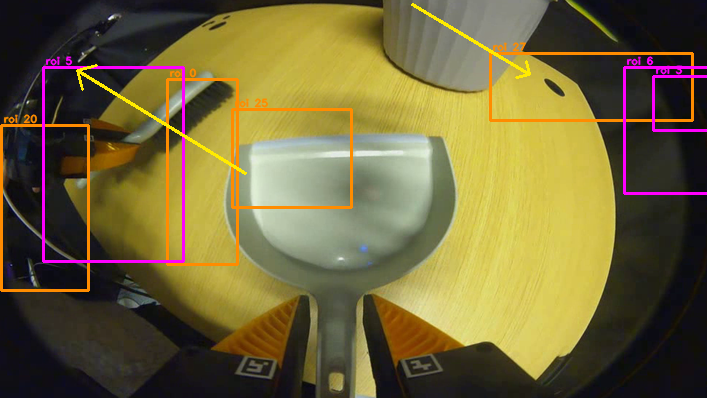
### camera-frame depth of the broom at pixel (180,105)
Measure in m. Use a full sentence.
The estimated depth of the broom at pixel (180,105) from the camera is 0.205 m.

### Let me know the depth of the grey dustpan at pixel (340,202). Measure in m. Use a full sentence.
The distance between the lens and the grey dustpan at pixel (340,202) is 0.207 m.

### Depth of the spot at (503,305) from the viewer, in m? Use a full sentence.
By my estimate, the spot at (503,305) is 0.187 m from the camera.

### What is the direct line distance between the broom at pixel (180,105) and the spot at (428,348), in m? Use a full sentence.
Taking depth into account, the broom at pixel (180,105) and the spot at (428,348) are 0.344 m apart.

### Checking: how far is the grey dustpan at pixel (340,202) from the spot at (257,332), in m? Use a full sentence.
Taking depth into account, the grey dustpan at pixel (340,202) and the spot at (257,332) are 0.140 m apart.

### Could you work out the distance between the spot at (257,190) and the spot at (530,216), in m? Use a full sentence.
The direct distance between the spot at (257,190) and the spot at (530,216) works out to 0.299 m.

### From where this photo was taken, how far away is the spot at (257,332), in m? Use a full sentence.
In camera coordinates, the spot at (257,332) has a depth of 0.093 m.

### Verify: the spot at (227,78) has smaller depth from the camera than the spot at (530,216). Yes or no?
No.

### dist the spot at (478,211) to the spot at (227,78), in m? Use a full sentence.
From the spot at (478,211) to the spot at (227,78) it is 0.410 m.

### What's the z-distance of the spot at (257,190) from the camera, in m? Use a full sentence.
In this image, the depth of the spot at (257,190) is roughly 0.207 m.

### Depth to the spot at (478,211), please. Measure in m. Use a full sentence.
Looking through the camera, the spot at (478,211) is about 0.220 m away.

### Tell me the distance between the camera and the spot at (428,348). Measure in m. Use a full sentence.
In this image, the depth of the spot at (428,348) is roughly 0.082 m.

